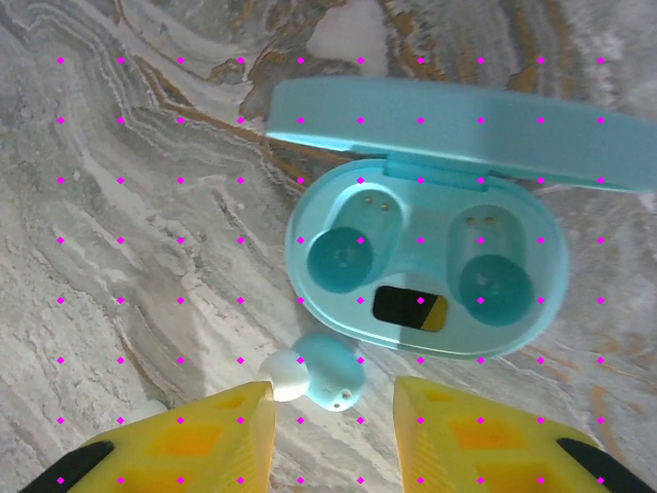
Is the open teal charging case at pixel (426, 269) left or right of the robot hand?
right

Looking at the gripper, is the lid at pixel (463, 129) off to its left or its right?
right

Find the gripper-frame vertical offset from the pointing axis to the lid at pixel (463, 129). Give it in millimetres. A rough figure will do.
63 up

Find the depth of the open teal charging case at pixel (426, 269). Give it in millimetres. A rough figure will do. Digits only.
84

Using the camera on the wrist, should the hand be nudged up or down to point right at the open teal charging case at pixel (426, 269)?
up

